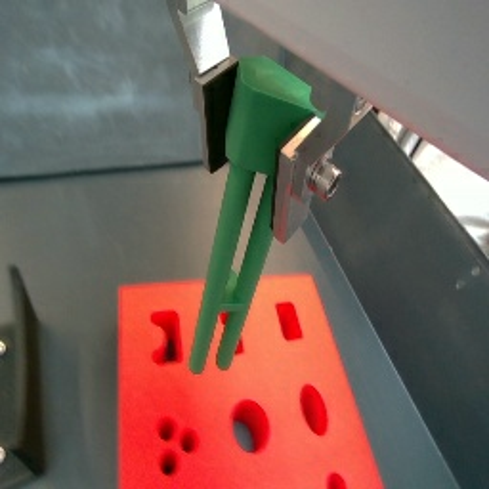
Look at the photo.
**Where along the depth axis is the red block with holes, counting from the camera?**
0.287 m

